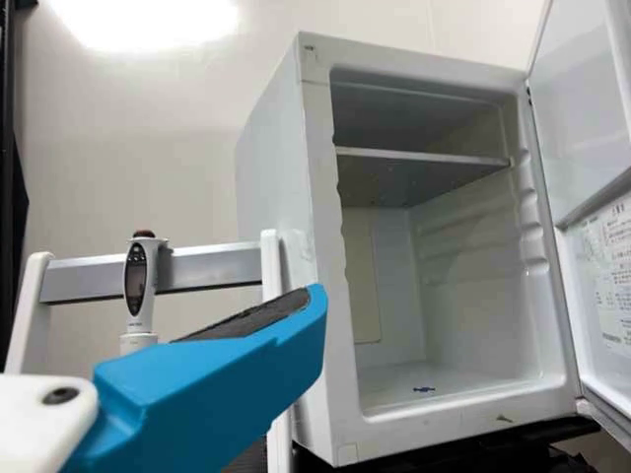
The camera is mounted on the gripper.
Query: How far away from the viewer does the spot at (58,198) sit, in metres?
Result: It's about 1.077 metres away.
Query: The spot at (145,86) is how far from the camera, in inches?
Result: The spot at (145,86) sits about 43.6 inches away.
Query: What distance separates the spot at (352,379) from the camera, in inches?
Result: The depth is 15.6 inches.
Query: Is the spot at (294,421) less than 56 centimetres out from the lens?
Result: Yes
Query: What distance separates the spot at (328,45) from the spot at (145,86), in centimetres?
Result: Best guess: 82.8 centimetres.
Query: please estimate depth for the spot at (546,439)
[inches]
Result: The depth is 17.6 inches.
